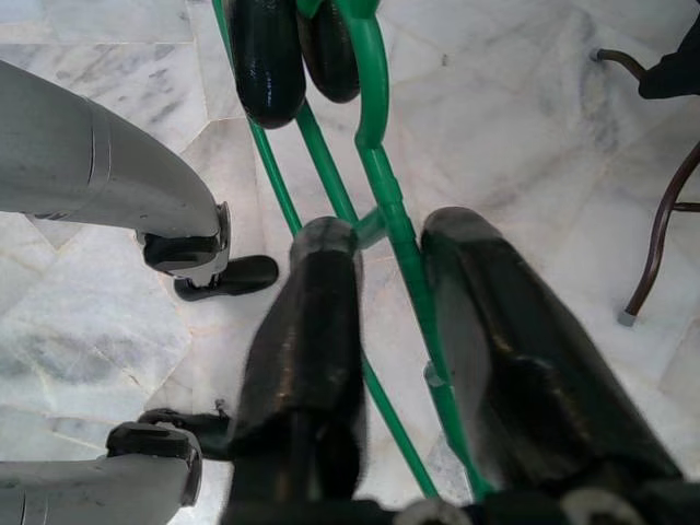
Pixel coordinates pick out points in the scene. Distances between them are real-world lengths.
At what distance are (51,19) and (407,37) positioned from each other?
2.448 feet

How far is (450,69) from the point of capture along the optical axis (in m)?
1.000

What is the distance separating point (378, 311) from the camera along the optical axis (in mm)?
837

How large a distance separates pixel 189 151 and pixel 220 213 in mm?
438

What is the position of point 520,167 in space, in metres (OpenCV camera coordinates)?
(0.361, -0.191, 0.936)

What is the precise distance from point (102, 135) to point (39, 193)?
0.179ft

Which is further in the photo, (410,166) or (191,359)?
(410,166)

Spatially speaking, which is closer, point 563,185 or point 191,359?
point 191,359

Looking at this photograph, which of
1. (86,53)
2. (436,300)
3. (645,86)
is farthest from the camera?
(86,53)

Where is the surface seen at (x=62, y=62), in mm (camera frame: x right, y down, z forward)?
(-562, -382, 863)

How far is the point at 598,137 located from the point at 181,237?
91.4 cm

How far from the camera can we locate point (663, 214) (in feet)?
2.593

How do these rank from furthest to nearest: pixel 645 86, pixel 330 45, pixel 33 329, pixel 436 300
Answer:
pixel 33 329
pixel 645 86
pixel 330 45
pixel 436 300

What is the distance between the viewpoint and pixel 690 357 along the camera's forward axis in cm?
83.7

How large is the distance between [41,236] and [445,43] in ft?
3.031

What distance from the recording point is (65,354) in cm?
71.5

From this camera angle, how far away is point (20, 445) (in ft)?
2.457

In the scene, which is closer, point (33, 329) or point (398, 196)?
point (398, 196)

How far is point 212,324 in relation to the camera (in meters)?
0.747

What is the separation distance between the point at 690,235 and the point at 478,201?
1.439 ft

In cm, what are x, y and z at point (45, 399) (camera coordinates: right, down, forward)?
(-48.8, 22.7, 70.7)

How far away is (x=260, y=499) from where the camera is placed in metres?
0.061

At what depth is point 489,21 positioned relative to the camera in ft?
3.409
